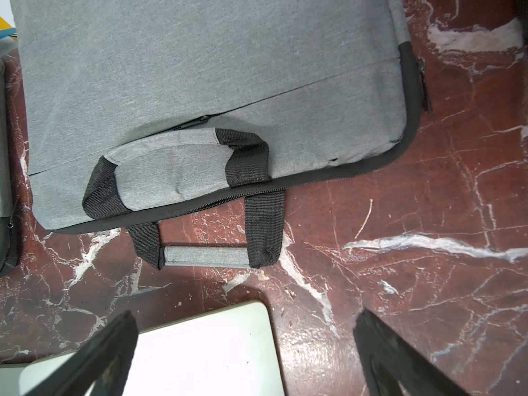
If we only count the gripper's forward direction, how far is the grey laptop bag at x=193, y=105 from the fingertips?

Approximately 15.7 centimetres.

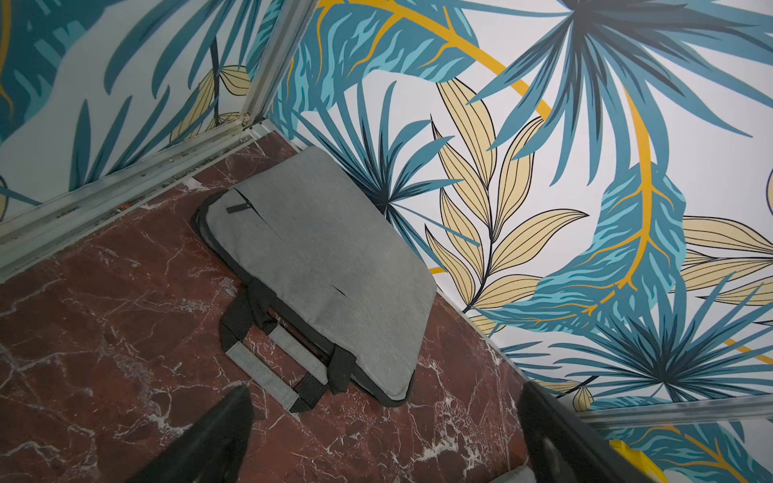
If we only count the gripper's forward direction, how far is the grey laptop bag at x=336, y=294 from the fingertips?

Approximately 28.1 centimetres.

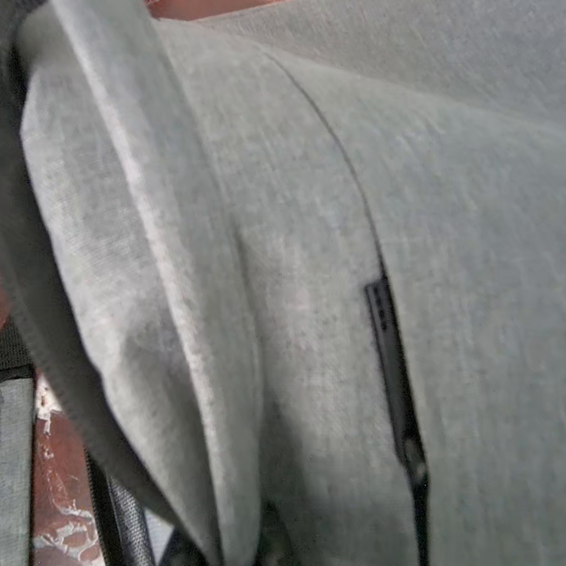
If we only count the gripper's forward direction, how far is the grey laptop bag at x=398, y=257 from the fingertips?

Approximately 2.4 centimetres.

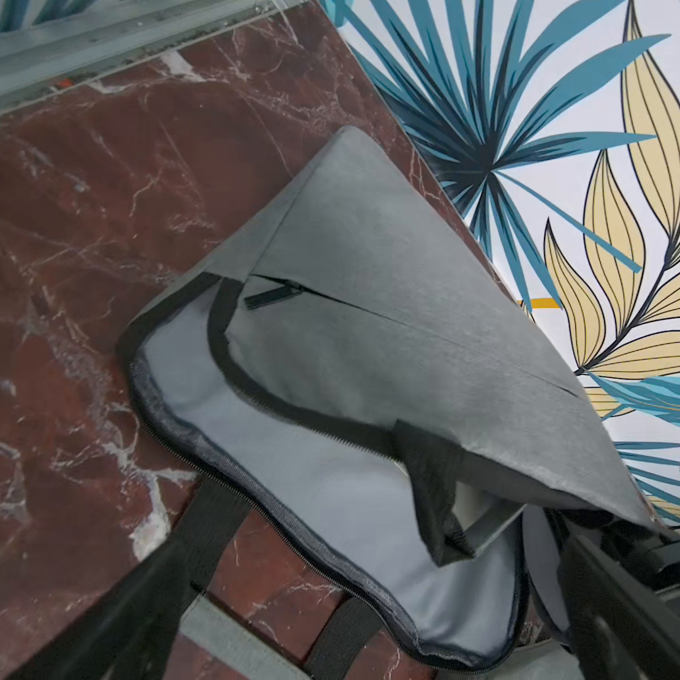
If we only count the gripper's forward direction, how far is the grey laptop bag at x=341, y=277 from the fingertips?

Approximately 17.1 centimetres.

